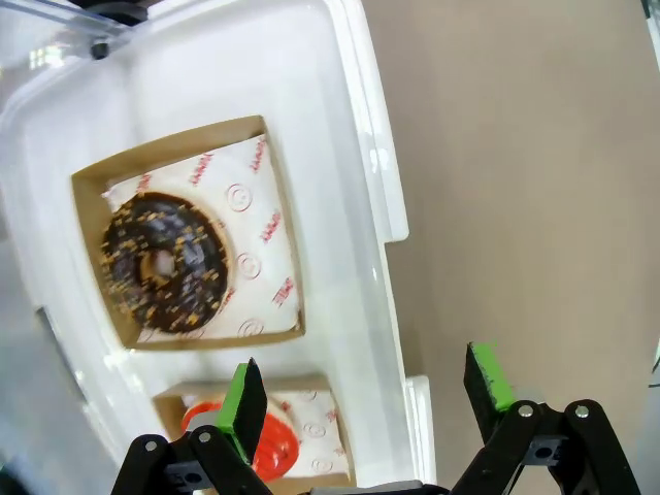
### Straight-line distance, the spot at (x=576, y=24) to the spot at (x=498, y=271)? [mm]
Estimated: 194 millimetres.

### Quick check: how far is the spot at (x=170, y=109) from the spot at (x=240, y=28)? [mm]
About 68 millimetres apart.

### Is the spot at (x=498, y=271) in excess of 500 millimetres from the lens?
No

